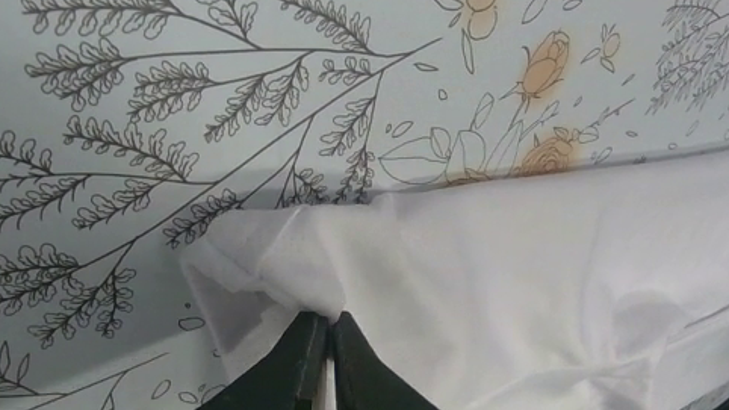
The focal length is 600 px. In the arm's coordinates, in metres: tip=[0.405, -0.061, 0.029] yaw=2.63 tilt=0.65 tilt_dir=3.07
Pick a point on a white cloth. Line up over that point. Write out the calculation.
White cloth: at (530, 300)
Where the gripper would land: (297, 292)
Gap right in the image ≈ 0.098 m
Gap up in the image ≈ -0.046 m
Image right, in the arm's axes = (cos(yaw), sin(yaw)) = (cos(2.63), sin(2.63)) = (-0.872, 0.490)
Image up, in the arm's axes = (-sin(yaw), cos(yaw)) = (-0.490, -0.872)
Move = gap right * image right + gap up * image up = 0.098 * (-0.872, 0.490) + (-0.046) * (-0.490, -0.872) = (-0.063, 0.088) m
New position = tip + move = (0.405, -0.061) + (-0.063, 0.088) = (0.342, 0.027) m
Distance to move = sqrt((-0.063)^2 + 0.088^2) = 0.108 m
Already lined up (within 0.02 m)? 0.108 >= 0.02, so no
